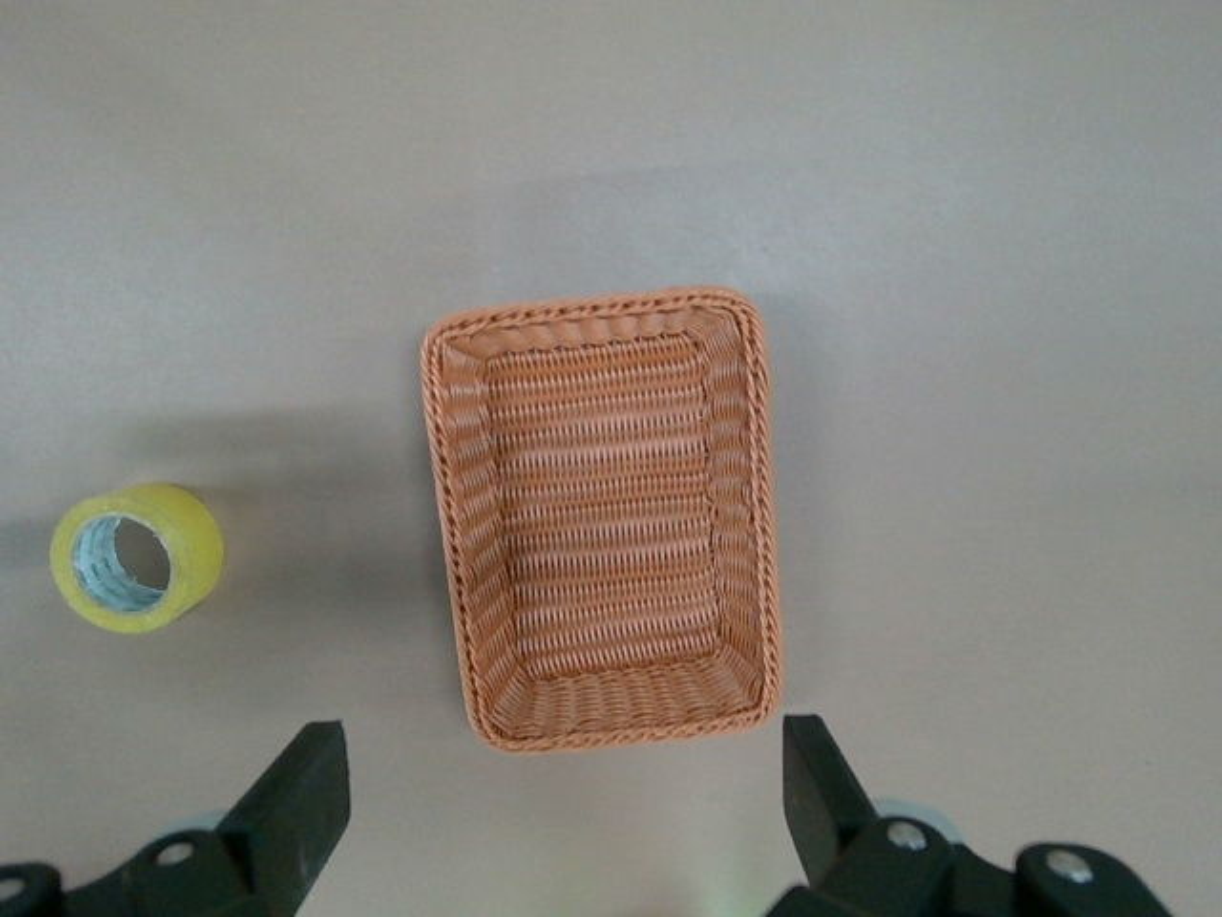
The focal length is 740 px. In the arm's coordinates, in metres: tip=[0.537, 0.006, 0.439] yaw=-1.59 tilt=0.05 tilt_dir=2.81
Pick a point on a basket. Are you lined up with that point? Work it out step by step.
Basket: pixel (600, 425)
Going straight down, the gripper lands at: (604, 448)
Error right in the image: about -0.003 m
Error up in the image: about 0.019 m
Image right, in the arm's axes = (cos(yaw), sin(yaw)) = (cos(-1.59), sin(-1.59)) = (-0.019, -1.000)
Image up, in the arm's axes = (-sin(yaw), cos(yaw)) = (1.000, -0.019)
Move = error right * image right + error up * image up = -0.003 * (-0.019, -1.000) + 0.019 * (1.000, -0.019) = (0.019, 0.003) m
Goal = tip + move = (0.537, 0.006) + (0.019, 0.003) = (0.556, 0.009) m
Distance to move = sqrt(0.019^2 + 0.003^2) = 0.019 m
Lined up (within 0.02 m)? 0.019 < 0.02, so yes
